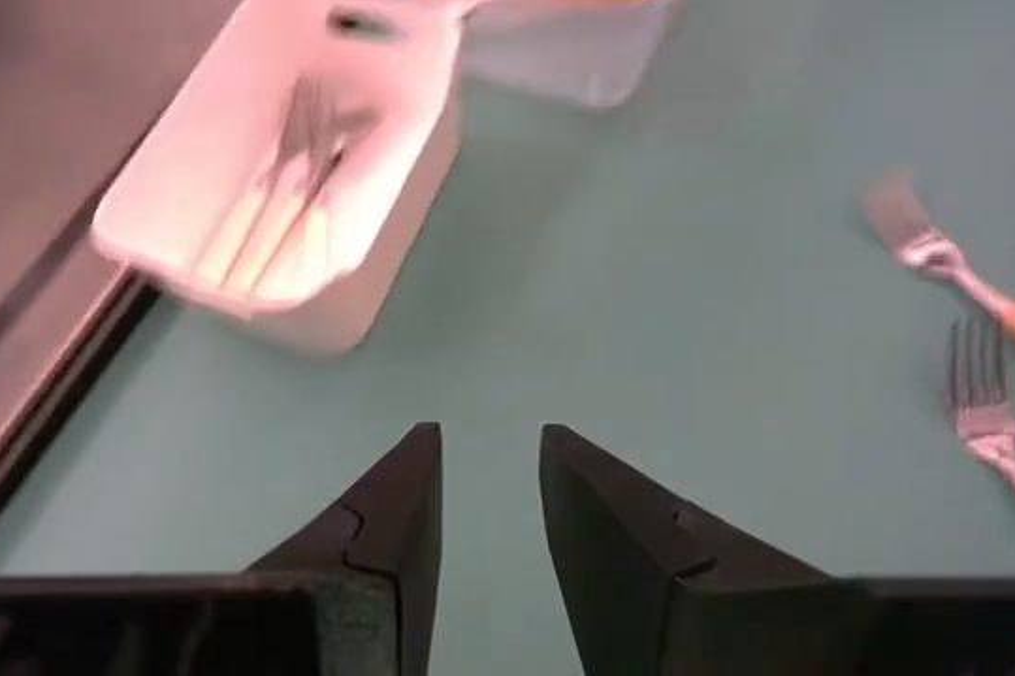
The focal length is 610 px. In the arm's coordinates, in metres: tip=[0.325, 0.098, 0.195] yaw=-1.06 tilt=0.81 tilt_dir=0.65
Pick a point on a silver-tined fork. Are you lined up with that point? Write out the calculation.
Silver-tined fork: pixel (978, 392)
Spot straight below the gripper: (520, 566)
Offset right in the picture ≈ 0.217 m
Offset up in the picture ≈ 0.073 m
Picture right, in the arm's axes = (cos(yaw), sin(yaw)) = (cos(-1.06), sin(-1.06)) = (0.489, -0.872)
Picture up, in the arm's axes = (-sin(yaw), cos(yaw)) = (0.872, 0.489)
Move = offset right · picture right + offset up · picture up = 0.217 · (0.489, -0.872) + 0.073 · (0.872, 0.489) = (0.170, -0.154) m
Goal = tip + move = (0.325, 0.098) + (0.170, -0.154) = (0.495, -0.056) m
Length of the move = √(0.170² + (-0.154)²) = 0.229 m
Lined up (within 0.02 m)? 0.229 ≥ 0.02, so no
